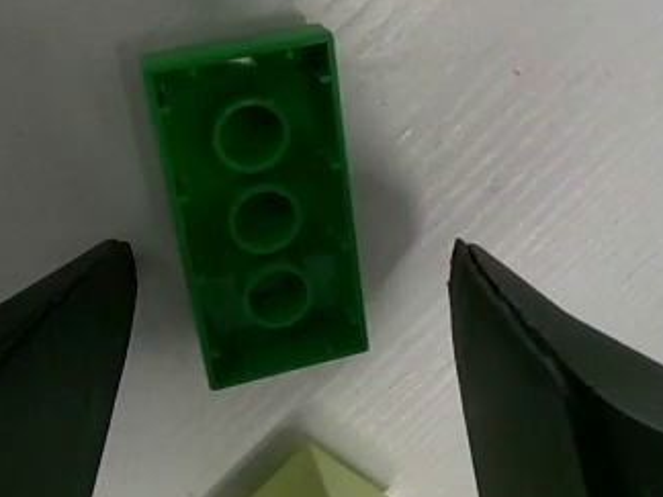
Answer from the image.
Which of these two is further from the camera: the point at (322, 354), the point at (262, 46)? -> the point at (322, 354)
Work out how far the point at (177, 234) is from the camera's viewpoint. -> 0.150 m
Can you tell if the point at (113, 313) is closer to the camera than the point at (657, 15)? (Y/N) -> Y
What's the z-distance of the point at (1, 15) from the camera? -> 0.126 m
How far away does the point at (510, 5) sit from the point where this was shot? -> 0.148 m
